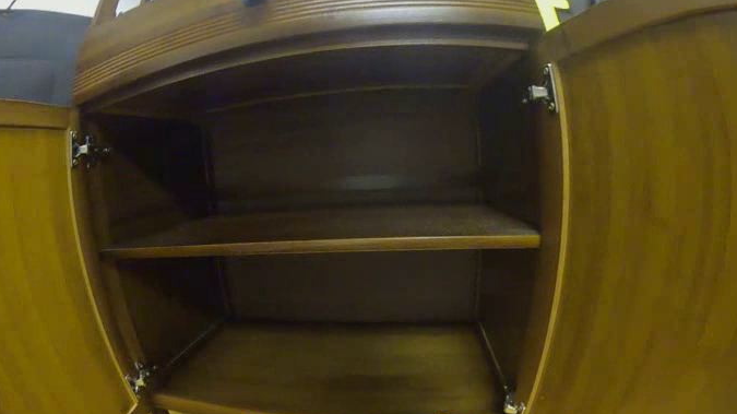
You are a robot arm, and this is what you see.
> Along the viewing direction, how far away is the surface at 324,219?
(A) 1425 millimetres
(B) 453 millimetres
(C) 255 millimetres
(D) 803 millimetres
(B)
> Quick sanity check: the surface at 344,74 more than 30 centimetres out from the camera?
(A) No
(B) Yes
(B)
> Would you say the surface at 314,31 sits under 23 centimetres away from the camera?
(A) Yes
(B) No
(B)
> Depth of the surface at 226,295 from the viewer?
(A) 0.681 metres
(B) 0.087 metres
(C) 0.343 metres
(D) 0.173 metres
(A)
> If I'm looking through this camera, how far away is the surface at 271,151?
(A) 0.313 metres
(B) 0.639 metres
(B)
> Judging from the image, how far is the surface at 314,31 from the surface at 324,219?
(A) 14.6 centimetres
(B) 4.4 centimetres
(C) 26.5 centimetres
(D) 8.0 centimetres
(C)
